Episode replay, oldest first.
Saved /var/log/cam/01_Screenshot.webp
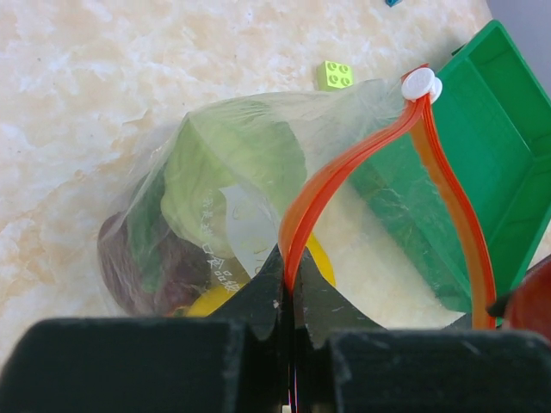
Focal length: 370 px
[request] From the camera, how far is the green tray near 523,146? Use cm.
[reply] About 58.8 centimeters
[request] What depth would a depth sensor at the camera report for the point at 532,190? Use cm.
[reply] About 53.6 centimeters
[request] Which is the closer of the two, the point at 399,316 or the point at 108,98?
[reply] The point at 108,98
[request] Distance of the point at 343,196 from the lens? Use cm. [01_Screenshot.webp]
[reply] About 40.8 centimeters
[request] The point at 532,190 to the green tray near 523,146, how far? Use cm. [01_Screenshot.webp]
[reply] About 9.3 centimeters
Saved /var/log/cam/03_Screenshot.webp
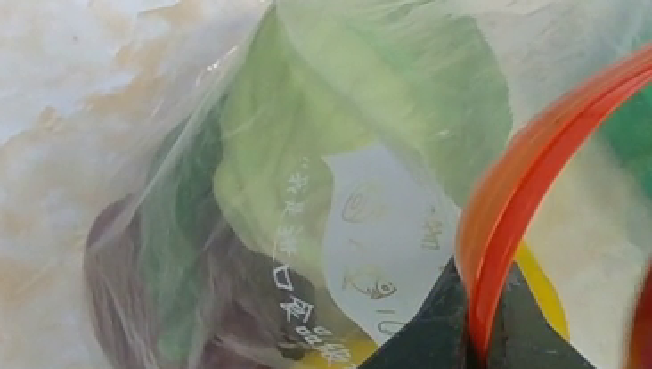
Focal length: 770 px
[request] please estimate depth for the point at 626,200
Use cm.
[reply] About 39.8 centimeters
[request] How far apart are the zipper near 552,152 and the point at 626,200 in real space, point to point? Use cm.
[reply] About 31.3 centimeters
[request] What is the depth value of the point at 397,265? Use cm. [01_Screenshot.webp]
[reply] About 42.1 centimeters
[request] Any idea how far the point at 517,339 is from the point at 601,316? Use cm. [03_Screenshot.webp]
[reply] About 30.5 centimeters
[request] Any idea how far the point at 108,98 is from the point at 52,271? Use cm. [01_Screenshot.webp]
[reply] About 14.8 centimeters
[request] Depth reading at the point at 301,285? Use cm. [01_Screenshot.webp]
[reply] About 10.0 centimeters
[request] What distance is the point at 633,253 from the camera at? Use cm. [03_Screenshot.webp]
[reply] About 39.1 centimeters
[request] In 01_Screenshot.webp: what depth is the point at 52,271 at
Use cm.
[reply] About 27.8 centimeters
